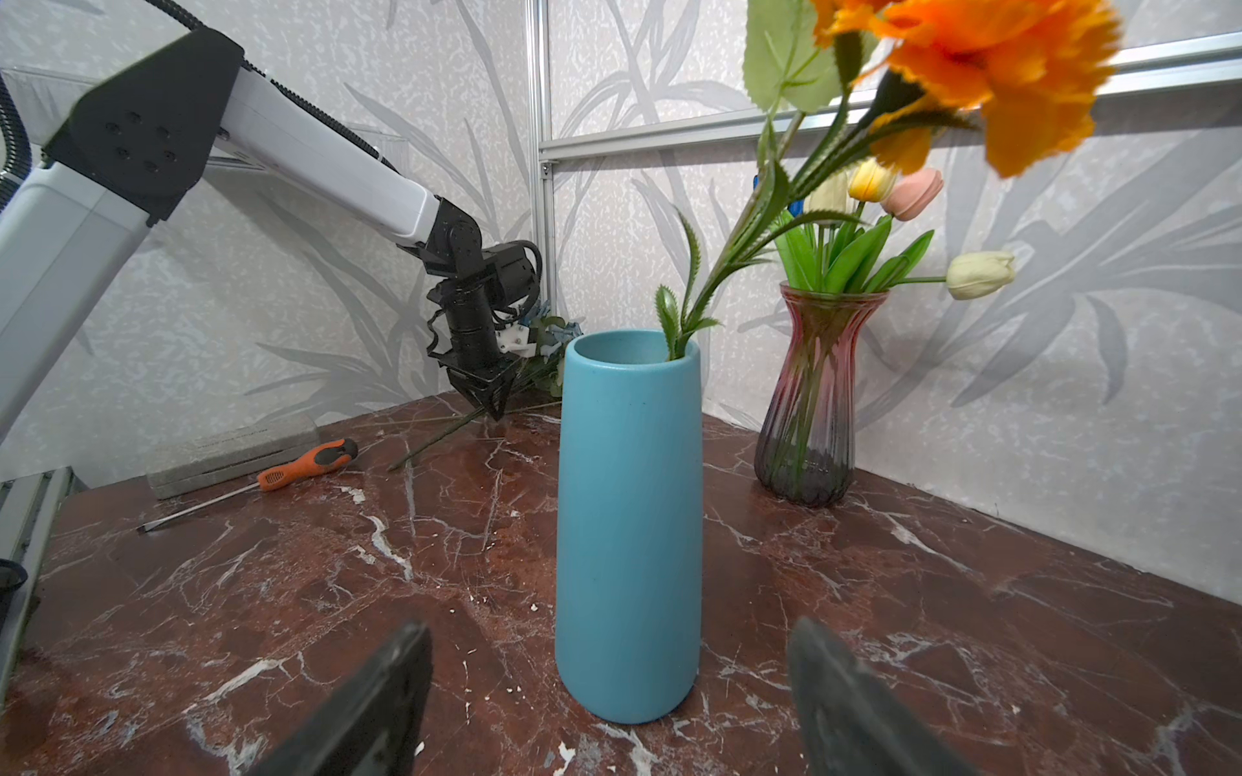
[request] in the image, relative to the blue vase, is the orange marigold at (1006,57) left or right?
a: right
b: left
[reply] a
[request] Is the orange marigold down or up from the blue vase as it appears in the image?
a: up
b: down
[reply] a
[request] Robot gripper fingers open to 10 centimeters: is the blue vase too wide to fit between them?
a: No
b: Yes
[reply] a
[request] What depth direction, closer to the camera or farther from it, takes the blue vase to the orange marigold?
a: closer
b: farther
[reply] a
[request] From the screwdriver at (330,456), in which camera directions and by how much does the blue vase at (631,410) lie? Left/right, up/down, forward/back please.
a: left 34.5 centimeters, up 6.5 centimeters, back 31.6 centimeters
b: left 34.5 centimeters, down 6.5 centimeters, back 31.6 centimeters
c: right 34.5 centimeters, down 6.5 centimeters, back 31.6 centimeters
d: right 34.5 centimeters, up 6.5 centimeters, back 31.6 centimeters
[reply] d
